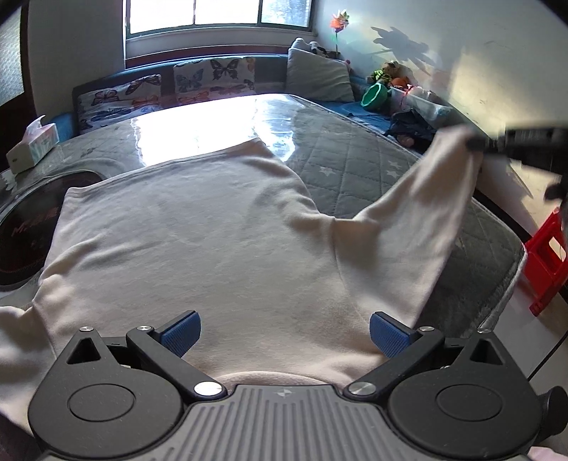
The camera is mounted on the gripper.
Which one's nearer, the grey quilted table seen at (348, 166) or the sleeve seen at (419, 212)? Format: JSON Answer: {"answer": "sleeve"}
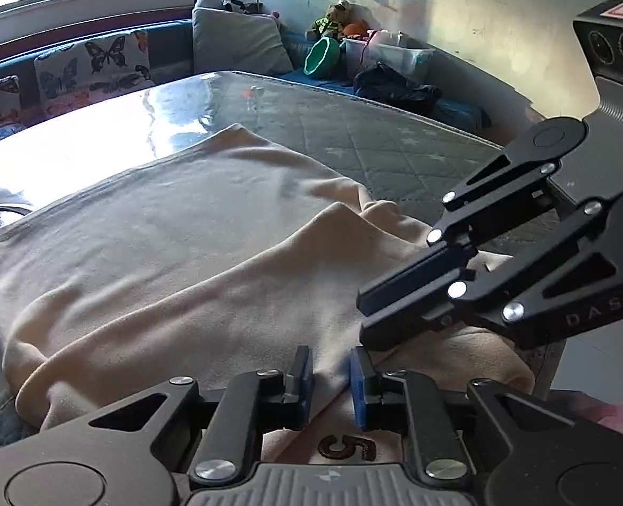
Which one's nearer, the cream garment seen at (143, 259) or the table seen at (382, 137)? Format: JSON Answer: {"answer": "cream garment"}
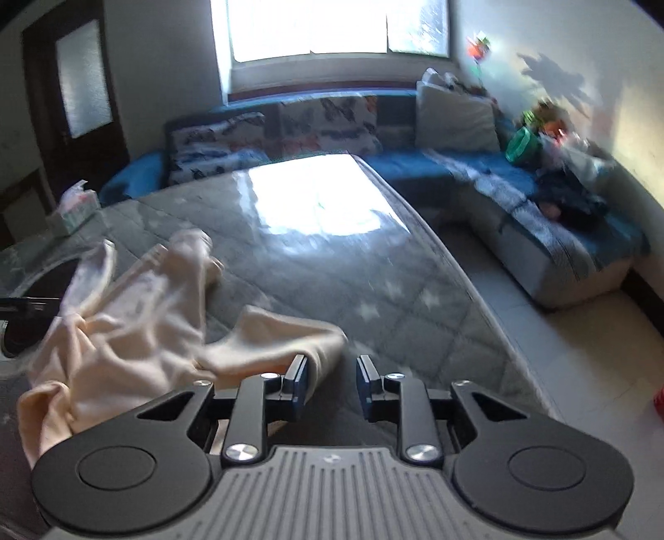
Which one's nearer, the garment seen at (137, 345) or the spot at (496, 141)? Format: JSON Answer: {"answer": "garment seen at (137, 345)"}
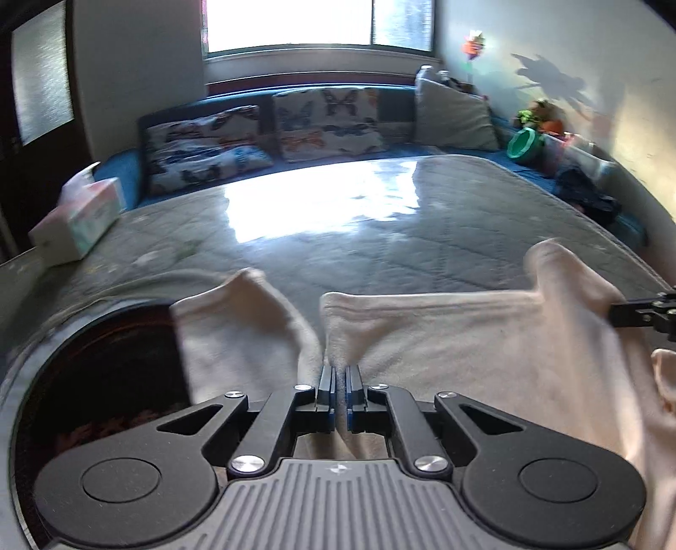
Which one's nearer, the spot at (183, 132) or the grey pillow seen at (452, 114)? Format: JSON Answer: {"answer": "spot at (183, 132)"}
